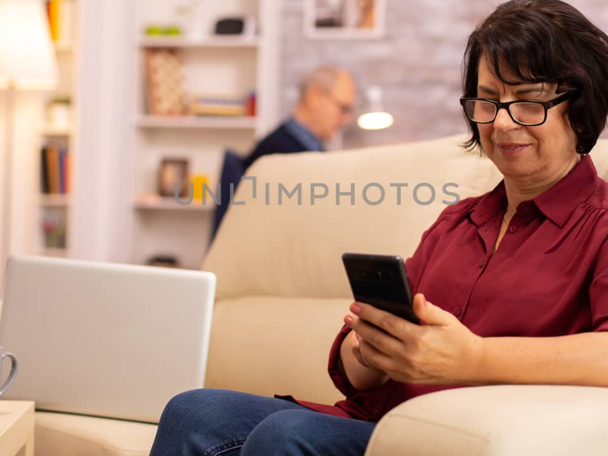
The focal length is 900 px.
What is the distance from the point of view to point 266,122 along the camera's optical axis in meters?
4.36

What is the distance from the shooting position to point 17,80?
405 cm

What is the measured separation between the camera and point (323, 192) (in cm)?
205

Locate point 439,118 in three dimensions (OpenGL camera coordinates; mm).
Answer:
(647, 527, -4275)

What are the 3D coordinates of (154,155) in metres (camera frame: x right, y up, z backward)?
(-0.77, 0.37, -4.61)

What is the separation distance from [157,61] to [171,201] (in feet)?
2.30

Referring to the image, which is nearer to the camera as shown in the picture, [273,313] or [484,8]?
[273,313]

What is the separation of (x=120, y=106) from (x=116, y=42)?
1.04 ft

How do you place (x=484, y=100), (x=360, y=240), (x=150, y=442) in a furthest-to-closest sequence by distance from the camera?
(x=360, y=240) > (x=150, y=442) > (x=484, y=100)

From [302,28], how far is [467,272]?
3235mm

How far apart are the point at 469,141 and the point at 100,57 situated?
3.04 meters

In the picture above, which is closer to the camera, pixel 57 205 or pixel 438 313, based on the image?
pixel 438 313

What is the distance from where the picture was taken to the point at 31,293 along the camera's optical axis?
5.79ft

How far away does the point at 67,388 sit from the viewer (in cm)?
176

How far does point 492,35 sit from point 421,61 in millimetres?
3026

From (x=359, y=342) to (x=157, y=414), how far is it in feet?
1.96

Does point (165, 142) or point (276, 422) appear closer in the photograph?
point (276, 422)

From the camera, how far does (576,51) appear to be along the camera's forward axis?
129 cm

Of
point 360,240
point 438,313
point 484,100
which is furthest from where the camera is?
point 360,240

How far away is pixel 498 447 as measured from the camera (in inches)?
35.9

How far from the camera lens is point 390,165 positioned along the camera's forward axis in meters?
1.97

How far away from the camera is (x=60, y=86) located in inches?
178

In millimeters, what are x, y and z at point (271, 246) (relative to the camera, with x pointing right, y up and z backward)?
(-76, -42, -2098)
